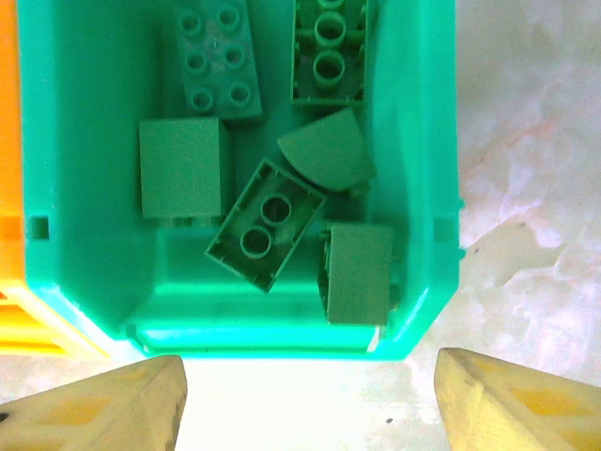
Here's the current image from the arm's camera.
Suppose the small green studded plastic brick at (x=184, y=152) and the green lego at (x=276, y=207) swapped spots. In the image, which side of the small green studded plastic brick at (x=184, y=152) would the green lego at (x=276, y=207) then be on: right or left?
Left
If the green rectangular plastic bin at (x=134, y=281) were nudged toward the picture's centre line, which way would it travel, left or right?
Right
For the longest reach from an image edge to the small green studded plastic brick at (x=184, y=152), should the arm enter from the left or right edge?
Right
